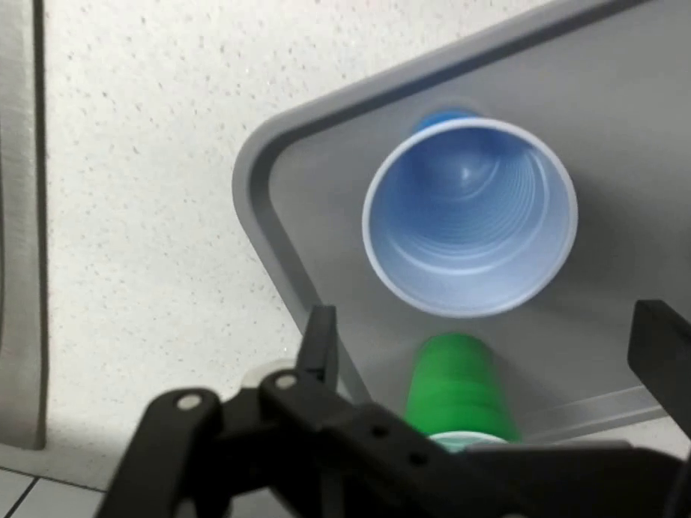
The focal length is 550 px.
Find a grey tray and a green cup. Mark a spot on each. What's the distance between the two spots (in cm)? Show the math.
Grey tray: pixel (671, 92), depth ~ 31.9 cm
Green cup: pixel (457, 411), depth ~ 31.6 cm
Difference across the image ~ 22.3 cm
Depth difference = 31.9 - 31.6 = 0.3 cm
Distance = sqrt(difference across the image**2 + depth difference**2) = sqrt(22.3**2 + 0.3**2) = 22.3 cm
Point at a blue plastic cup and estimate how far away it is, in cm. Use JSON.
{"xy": [471, 196], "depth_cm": 35.1}
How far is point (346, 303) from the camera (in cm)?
40.0
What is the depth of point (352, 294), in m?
0.40
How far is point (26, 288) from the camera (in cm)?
41.5
